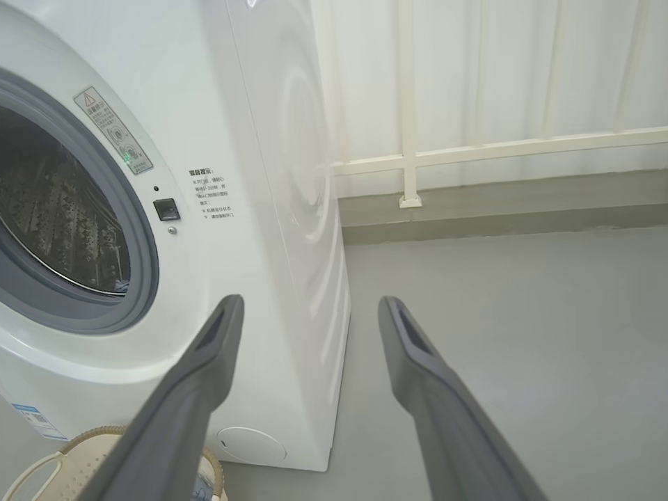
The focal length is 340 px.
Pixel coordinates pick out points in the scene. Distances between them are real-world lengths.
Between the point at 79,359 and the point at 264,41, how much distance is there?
503 millimetres

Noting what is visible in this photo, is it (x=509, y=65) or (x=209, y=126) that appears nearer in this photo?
(x=209, y=126)

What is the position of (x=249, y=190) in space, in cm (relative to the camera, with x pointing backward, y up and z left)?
(-29.6, 5.2, 7.4)

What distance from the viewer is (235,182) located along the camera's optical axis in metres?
0.287

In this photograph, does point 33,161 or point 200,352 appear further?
point 33,161

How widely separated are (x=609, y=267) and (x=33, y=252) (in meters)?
1.248

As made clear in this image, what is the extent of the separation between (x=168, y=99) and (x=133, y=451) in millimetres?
274

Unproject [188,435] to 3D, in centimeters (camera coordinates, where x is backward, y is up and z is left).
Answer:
(-6.2, -3.6, 2.9)

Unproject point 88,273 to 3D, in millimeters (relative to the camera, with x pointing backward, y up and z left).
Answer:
(-515, -37, 401)

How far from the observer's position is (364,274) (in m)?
1.056

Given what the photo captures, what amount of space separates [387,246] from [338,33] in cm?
68.2

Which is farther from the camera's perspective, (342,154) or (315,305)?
(342,154)

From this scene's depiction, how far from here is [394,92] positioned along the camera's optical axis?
1145mm

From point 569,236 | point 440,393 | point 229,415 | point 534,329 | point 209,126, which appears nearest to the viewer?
point 440,393

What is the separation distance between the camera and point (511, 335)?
744mm

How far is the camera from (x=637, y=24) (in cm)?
98.0

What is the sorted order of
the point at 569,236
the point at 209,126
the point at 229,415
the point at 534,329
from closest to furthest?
the point at 209,126, the point at 229,415, the point at 534,329, the point at 569,236

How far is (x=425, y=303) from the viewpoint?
2.906 feet

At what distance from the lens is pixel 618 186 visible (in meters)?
1.141

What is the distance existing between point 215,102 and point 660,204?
4.102ft

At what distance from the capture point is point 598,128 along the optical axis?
1.119 m

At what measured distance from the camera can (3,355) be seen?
464mm

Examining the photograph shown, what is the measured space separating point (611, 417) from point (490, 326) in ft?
0.873
